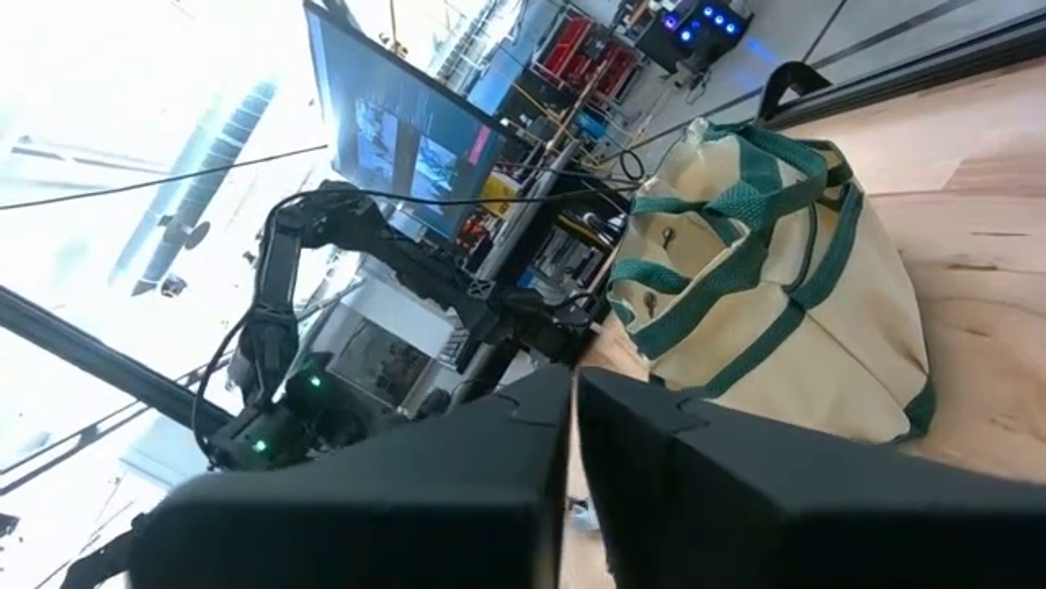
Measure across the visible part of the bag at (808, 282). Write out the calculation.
Real size ≈ 15.8 cm
Edge pixels: (625, 237), (917, 310)
Size in the image = √((917 − 625)² + (310 − 237)²) = 301 px
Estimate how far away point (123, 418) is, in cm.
340.8
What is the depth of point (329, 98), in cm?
119.8
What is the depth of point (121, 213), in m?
3.285
